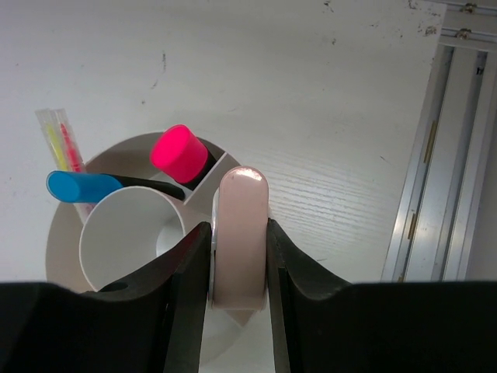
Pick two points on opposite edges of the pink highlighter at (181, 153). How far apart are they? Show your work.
True span ~ 3.0 cm
Opposite edges: (159, 138), (203, 169)
Span in the image = sqrt((203 - 159)**2 + (169 - 138)**2) = 54 px
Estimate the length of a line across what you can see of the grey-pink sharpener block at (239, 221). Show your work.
True span ~ 6.1 cm
Opposite edges: (236, 309), (241, 166)
Span in the image = sqrt((241 - 236)**2 + (309 - 166)**2) = 143 px
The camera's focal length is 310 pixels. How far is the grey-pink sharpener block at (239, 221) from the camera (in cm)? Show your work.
Distance = focal length * true span / span in the image = 310 * 6.1 / 143 = 13.2 cm
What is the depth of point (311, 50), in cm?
30.2
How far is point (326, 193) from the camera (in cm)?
27.1
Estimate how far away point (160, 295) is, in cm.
6.6
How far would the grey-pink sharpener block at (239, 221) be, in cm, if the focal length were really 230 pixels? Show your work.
Distance = focal length * true span / span in the image = 230 * 6.1 / 143 = 9.8 cm
